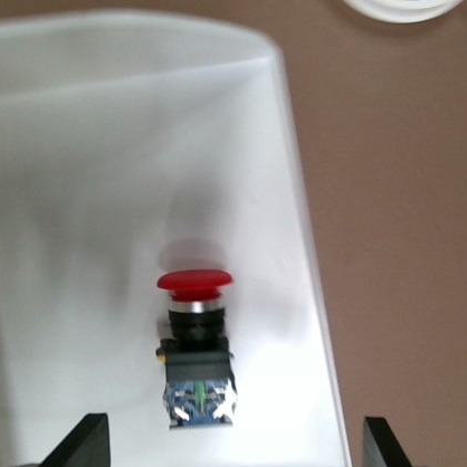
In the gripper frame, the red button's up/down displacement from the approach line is 5 cm up.
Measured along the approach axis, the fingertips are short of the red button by 5 cm.
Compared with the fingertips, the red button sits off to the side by 3 cm to the left.
